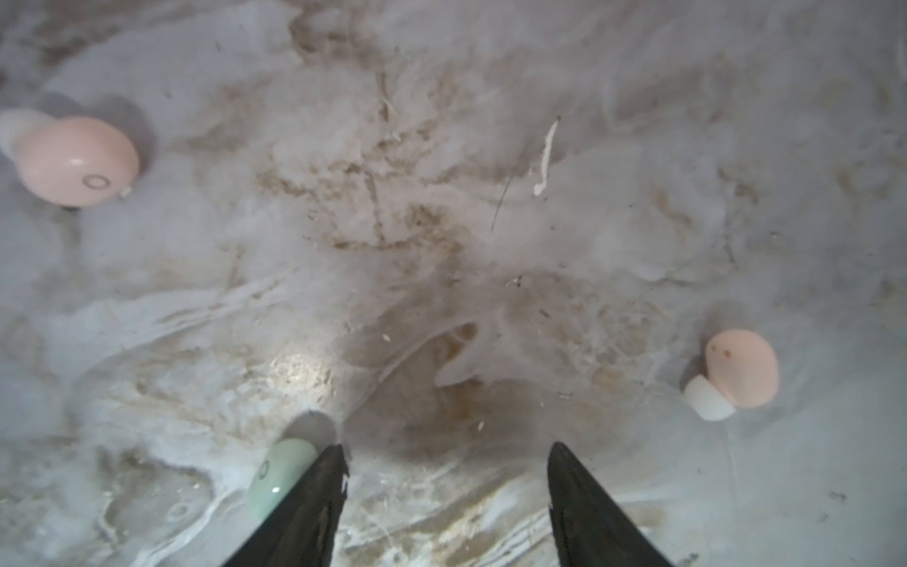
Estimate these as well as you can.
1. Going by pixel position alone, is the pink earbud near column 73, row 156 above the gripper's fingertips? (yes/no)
yes
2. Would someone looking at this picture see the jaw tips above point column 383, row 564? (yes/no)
yes
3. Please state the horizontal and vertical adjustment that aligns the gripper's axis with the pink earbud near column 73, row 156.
left: 8.0 centimeters / up: 7.9 centimeters
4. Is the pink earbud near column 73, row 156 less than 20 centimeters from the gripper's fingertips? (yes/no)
yes
